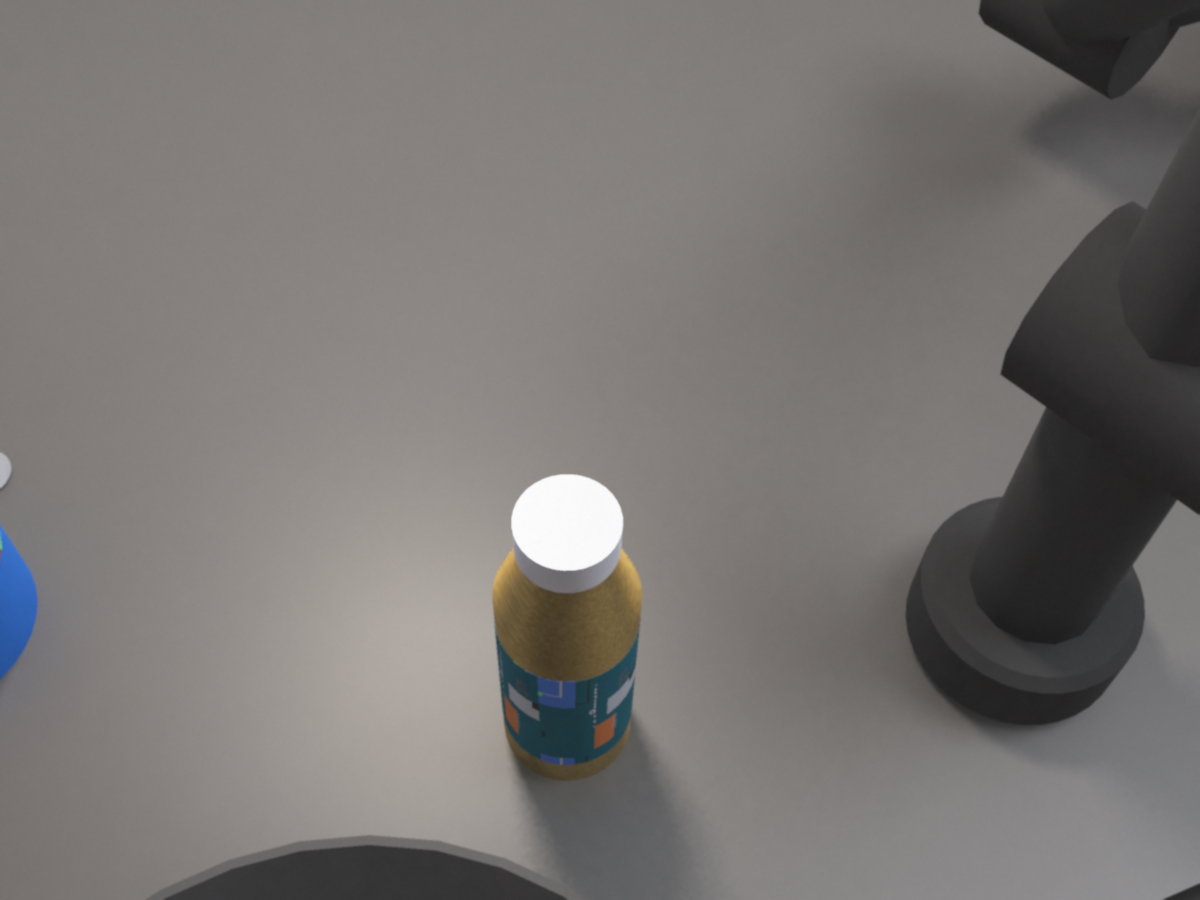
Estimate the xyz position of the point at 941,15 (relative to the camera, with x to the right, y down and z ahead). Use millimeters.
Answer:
(170, -216, 710)

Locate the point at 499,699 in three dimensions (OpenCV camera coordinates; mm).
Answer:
(-36, 88, 504)

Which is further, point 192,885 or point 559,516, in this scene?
point 192,885

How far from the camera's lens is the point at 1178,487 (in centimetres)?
37.1

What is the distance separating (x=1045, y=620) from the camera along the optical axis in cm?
46.8

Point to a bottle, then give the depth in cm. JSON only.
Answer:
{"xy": [567, 629], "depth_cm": 40.1}

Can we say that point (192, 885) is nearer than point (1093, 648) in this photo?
Yes

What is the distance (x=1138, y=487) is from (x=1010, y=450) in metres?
0.169

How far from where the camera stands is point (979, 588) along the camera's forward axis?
19.10 inches

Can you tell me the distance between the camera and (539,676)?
0.421m

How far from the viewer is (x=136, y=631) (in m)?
0.516

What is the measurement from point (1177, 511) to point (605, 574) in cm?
27.6

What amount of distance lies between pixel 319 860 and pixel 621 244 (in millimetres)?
302

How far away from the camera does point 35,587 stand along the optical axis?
52.4cm

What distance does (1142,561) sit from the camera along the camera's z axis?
540 millimetres

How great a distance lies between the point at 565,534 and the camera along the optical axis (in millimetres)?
384

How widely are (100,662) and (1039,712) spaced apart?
1.082 feet

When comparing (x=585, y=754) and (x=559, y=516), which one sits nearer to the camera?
(x=559, y=516)
